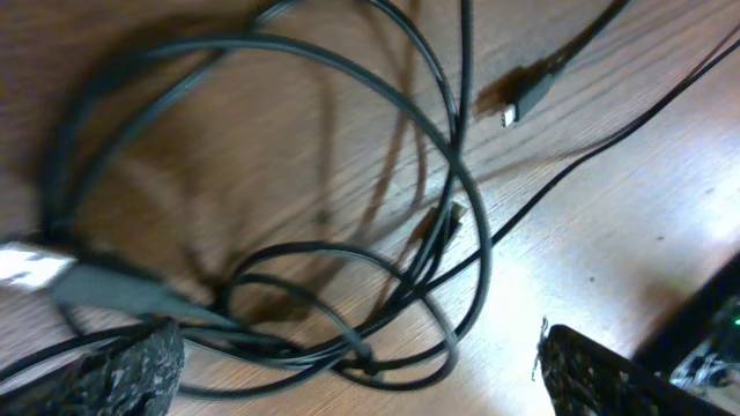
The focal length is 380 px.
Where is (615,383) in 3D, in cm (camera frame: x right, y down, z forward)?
(4.7, 3.3, 7.1)

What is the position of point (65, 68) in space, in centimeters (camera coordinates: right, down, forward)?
(-7.4, -3.4, 9.0)

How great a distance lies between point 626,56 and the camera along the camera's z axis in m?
0.195

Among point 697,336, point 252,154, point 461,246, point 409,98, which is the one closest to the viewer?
point 252,154

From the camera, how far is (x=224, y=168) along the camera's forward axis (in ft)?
0.384

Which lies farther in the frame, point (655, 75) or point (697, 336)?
point (697, 336)

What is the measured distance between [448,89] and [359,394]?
151 mm

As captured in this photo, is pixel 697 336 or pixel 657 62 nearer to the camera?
pixel 657 62

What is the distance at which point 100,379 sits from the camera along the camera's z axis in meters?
0.065

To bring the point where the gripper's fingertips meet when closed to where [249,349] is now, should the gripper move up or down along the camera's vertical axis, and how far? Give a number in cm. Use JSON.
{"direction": "down", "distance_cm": 2.1}

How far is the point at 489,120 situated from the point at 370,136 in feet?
0.195

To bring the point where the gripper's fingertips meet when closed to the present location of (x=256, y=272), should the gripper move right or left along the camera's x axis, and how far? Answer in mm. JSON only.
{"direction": "left", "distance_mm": 40}

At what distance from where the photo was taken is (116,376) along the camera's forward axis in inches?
2.72

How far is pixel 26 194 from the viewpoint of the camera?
0.313 ft

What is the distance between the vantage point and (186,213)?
117 mm

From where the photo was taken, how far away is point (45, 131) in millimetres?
93

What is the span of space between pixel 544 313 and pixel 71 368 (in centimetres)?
25.6

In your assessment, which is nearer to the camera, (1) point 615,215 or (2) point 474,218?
(2) point 474,218

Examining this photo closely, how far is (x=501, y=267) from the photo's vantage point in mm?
208

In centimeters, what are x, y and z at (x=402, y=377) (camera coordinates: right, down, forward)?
(1.7, 9.1, 20.2)

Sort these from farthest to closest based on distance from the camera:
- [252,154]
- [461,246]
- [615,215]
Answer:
[615,215], [461,246], [252,154]

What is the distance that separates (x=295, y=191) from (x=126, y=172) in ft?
0.165

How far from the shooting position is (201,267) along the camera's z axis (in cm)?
12.5

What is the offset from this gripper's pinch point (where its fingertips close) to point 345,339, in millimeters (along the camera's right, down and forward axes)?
(-10, 23, 69)

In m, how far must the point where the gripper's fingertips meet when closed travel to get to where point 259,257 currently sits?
0.057

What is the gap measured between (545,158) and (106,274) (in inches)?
7.56

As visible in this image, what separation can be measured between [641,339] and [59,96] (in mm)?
471
